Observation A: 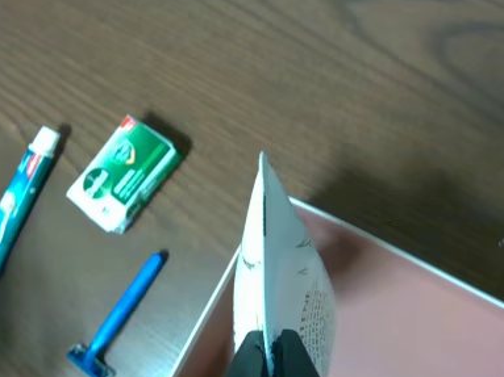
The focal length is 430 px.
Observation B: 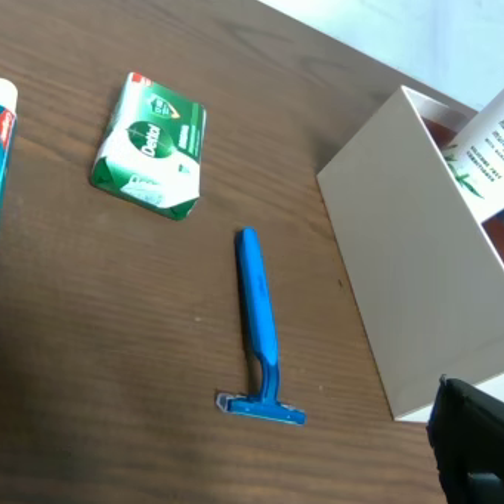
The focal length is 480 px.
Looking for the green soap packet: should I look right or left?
Left.
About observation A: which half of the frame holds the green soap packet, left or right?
Left.
